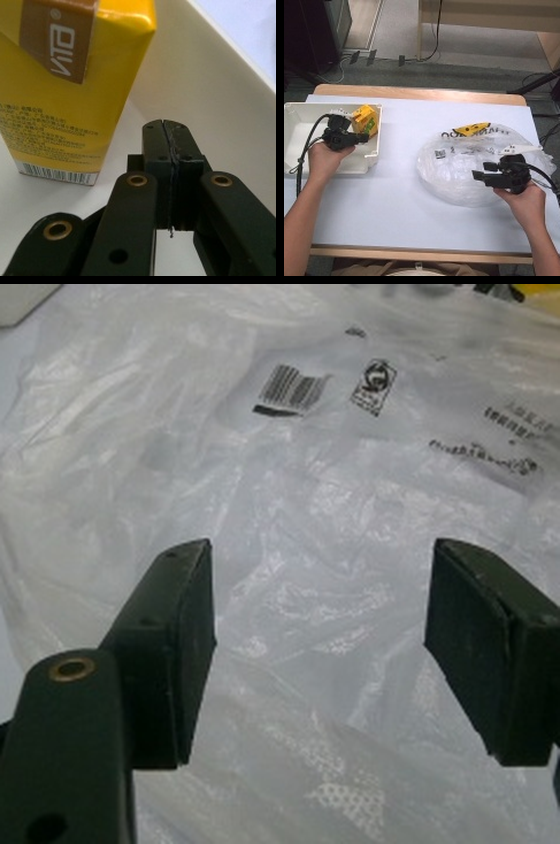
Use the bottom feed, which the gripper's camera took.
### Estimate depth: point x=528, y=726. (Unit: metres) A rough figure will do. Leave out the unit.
0.08

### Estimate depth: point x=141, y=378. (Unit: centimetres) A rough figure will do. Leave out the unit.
26

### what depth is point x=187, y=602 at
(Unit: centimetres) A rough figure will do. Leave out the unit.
9

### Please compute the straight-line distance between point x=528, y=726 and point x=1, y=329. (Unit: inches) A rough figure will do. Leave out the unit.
14

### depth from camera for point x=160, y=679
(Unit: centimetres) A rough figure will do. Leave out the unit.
7

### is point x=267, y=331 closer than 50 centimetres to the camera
Yes

